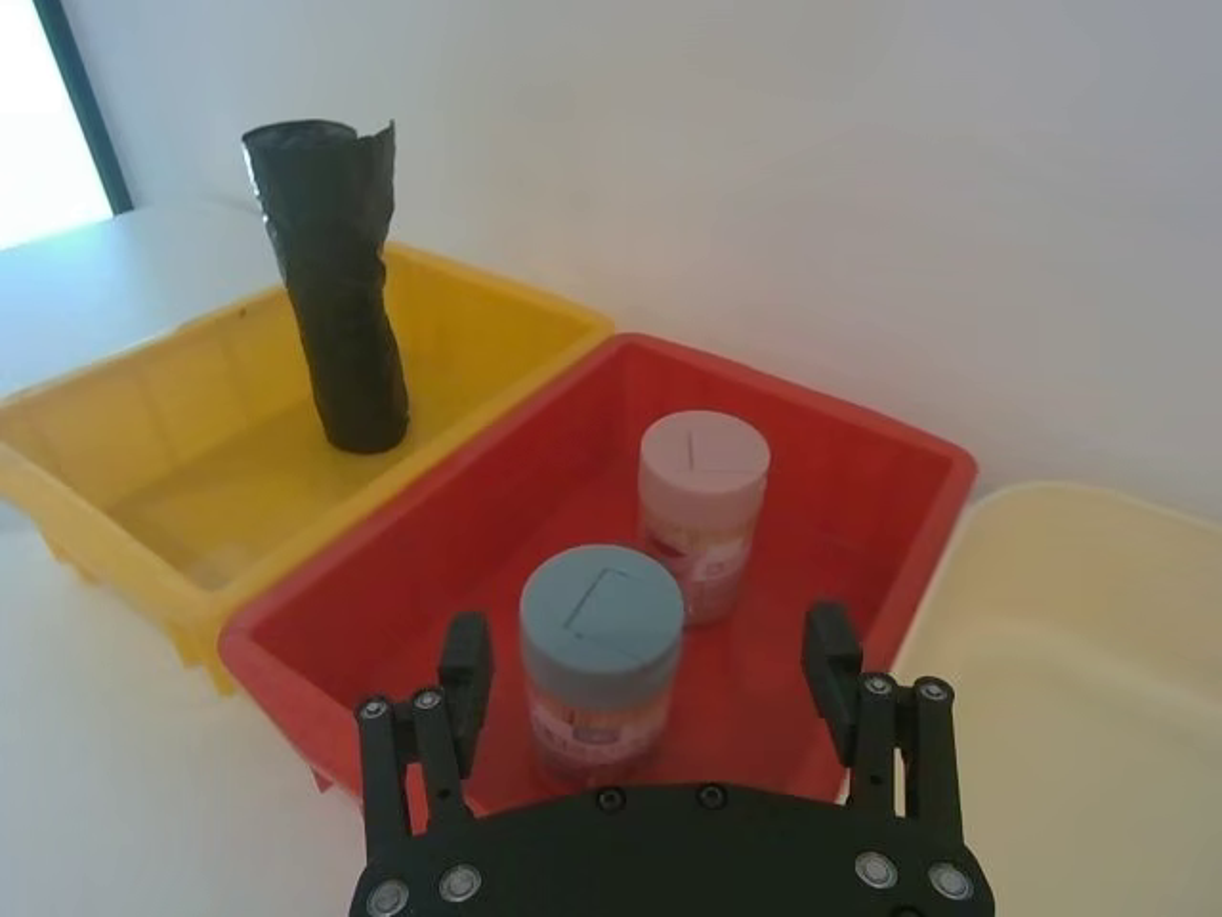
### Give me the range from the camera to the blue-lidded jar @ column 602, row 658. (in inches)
Seen from the camera, the blue-lidded jar @ column 602, row 658 lies at a depth of 8.3 inches.

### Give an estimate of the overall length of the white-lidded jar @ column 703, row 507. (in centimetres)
The object referred to as the white-lidded jar @ column 703, row 507 is roughly 8.5 centimetres long.

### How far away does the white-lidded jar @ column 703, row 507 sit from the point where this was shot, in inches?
In this image, the depth of the white-lidded jar @ column 703, row 507 is roughly 10.8 inches.

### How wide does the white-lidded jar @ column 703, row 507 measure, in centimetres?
The real-world width of the white-lidded jar @ column 703, row 507 is close to 4.4 centimetres.

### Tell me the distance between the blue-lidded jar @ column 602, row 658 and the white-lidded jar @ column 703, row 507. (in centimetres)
A string stretched from the blue-lidded jar @ column 602, row 658 to the white-lidded jar @ column 703, row 507 would measure 8.3 centimetres.

